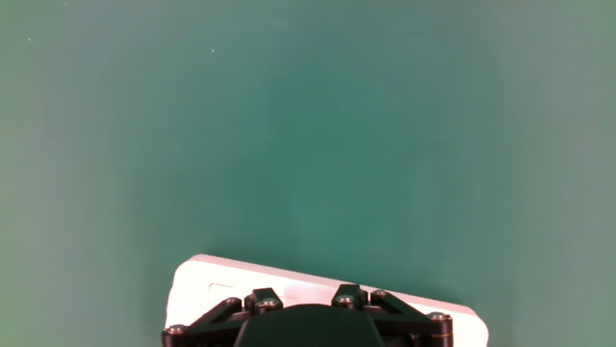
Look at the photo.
Report the depth value at the point at (x=416, y=169). (in centimetres) Answer in JSON.
Answer:
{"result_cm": 30.9}
Range to the point at (x=314, y=68)? (in centimetres) Answer in JSON.
Answer:
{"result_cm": 31.3}
The point at (x=311, y=259) is how far from the camera? (in centimetres) Answer in JSON.
Answer:
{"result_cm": 31.3}
